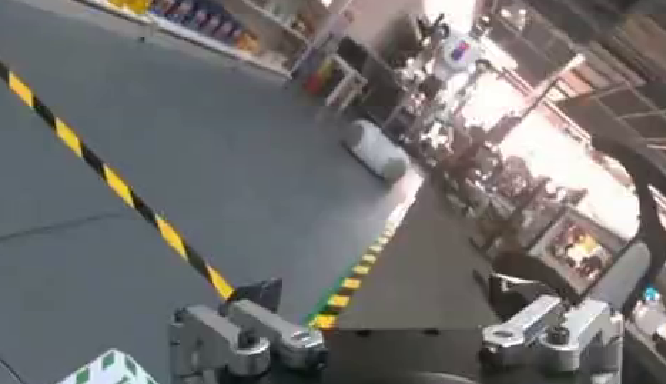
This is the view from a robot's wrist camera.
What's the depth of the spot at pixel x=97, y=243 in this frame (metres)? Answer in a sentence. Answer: That's 1.02 m.
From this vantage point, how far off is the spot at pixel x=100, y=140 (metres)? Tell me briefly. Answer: Around 1.37 m.
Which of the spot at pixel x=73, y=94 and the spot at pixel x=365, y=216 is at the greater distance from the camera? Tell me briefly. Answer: Probably the spot at pixel x=365, y=216.
